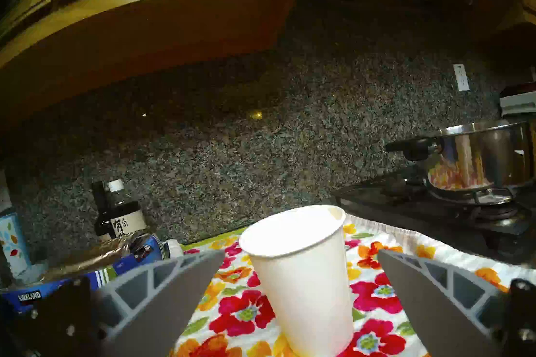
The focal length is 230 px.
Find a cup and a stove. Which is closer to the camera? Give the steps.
Cup: pixel (294, 287), depth ≈ 15.1 cm
Stove: pixel (507, 230), depth ≈ 22.2 cm
Depths: 15.1 < 22.2
Closer to the camera: cup
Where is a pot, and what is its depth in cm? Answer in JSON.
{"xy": [492, 154], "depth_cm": 26.8}
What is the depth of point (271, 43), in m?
0.60
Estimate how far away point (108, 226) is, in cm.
46.4
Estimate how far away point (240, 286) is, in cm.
31.5
